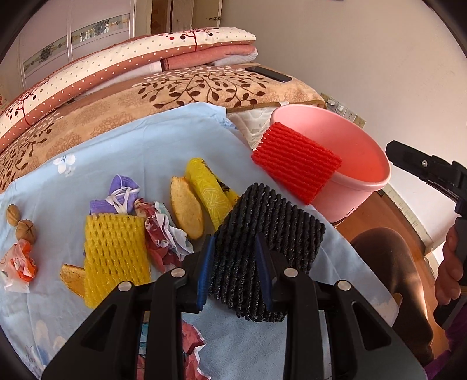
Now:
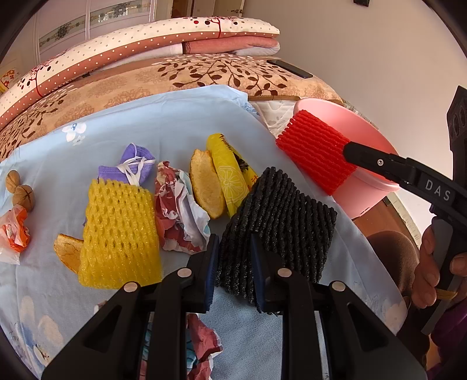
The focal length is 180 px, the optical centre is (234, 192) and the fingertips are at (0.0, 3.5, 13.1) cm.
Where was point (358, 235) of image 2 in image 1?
[339, 239]
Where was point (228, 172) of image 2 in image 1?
[213, 194]
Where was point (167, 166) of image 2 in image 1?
[143, 202]
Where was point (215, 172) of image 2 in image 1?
[195, 196]
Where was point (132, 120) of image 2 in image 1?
[117, 148]
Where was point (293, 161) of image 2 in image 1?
[270, 175]
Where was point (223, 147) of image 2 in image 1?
[206, 171]
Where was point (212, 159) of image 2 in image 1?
[191, 184]
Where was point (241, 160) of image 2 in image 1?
[221, 183]
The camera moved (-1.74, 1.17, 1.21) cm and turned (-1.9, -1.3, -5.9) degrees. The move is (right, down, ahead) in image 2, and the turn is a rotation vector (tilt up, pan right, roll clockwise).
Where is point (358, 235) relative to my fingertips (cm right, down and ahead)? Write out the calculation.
Match in image 1: (339, 239)
Lens distortion: too large to triangulate
Depth by eye ≈ 14.2 cm
Right of the camera ≈ 12.2 cm
Down from the camera ≈ 4.1 cm
Offset = (right, down, depth) - fingertips = (12.2, 4.1, 14.2) - (0.0, 3.5, 13.1) = (12.2, 0.6, 1.1) cm
Would closing now pinch that exact spot? no
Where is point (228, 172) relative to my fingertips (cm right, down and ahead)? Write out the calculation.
Match in image 1: (213, 194)
Lens distortion: small
Without the rotation = (213, 194) rotated by (1.9, 1.3, 5.9) degrees = (217, 186)
Disparity in y = 186 - 172 = 14 px
Pixels from centre = 186 - 192 = -6 px
Depth = (focal length × move down - pixels from centre × move ahead) / disparity = (180 × 1.17 - (-6) × 1.21) / 14 = (210.6 - (-7.26)) / 14 = 217.86 / 14 = 15.6 cm
Right of the camera = (x - centre x) × depth / focal length = (228 - 234) × 15.6 / 180 = -0.5 cm
Down from the camera = (y - centre y) × depth / focal length = (172 - 192) × 15.6 / 180 = -1.7 cm
Offset = (right, down, depth) - fingertips = (-0.5, -1.7, 15.6) - (0.0, 3.5, 13.1) = (-0.5, -5.2, 2.5) cm
Would closing now pinch that exact spot? no
